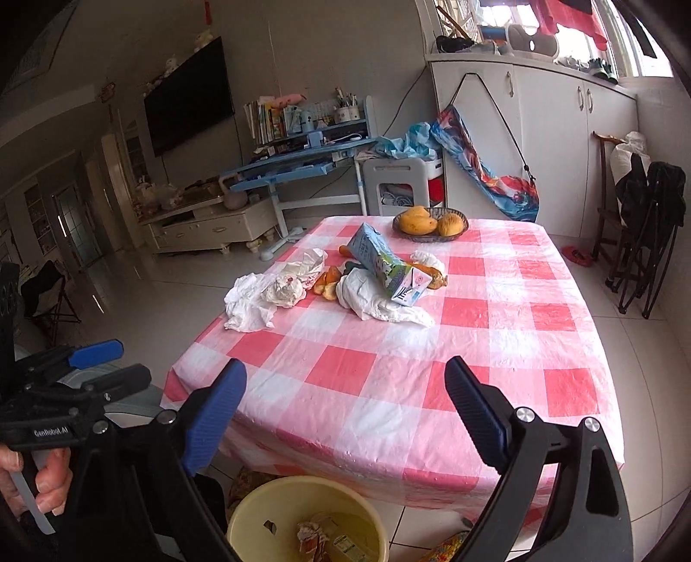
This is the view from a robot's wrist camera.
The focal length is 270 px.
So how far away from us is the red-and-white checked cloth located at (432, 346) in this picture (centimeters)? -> 25.6 cm, roughly.
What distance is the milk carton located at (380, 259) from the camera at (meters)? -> Approximately 0.300 m.
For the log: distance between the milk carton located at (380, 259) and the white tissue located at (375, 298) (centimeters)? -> I get 4.6 cm.
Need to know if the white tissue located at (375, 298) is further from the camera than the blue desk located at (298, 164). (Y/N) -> N
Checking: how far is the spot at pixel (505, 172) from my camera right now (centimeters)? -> I'd estimate 100.2 cm.
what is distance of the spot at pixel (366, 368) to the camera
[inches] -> About 9.8 in.
